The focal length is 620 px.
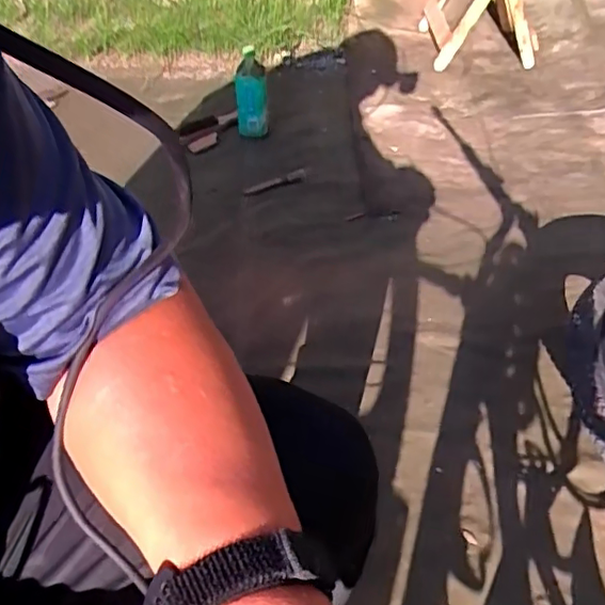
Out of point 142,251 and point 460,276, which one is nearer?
point 142,251

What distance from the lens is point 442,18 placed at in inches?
77.54

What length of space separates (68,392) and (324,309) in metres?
0.854

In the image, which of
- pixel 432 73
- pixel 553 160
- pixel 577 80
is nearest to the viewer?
pixel 553 160

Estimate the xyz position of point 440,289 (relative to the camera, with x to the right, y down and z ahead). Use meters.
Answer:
(0.260, -0.024, 1.175)

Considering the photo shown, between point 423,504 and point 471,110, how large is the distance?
3.655ft

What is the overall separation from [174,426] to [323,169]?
128.2 centimetres

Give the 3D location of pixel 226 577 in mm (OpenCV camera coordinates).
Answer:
(-29, 107, 242)

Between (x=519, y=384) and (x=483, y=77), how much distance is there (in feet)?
3.702

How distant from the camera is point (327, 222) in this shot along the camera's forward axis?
137.4cm

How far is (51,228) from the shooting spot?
0.856ft

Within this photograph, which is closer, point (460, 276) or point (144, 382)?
point (144, 382)

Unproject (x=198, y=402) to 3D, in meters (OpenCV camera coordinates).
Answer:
(-0.049, 0.048, 0.296)

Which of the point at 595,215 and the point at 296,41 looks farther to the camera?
the point at 296,41

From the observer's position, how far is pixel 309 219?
1392 mm

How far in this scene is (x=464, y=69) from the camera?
6.116ft

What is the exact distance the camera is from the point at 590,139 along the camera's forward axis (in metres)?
1.445

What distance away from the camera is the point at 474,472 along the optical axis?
2.972 feet

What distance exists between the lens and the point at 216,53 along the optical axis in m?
2.068

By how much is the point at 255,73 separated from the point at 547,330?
1.001 metres

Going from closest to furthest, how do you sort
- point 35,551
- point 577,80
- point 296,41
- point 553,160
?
point 35,551 → point 553,160 → point 577,80 → point 296,41

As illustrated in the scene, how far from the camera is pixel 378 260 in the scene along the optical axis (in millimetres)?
1244

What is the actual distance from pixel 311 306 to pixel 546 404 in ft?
1.439
